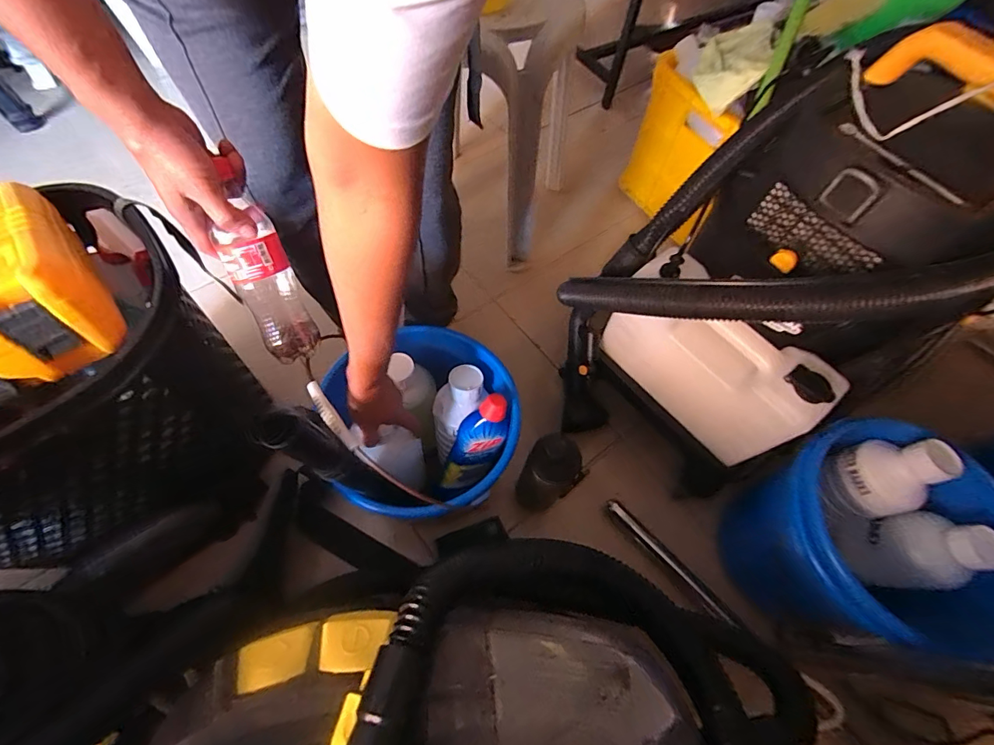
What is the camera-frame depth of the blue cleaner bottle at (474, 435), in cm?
60.5
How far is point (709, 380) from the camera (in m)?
0.577
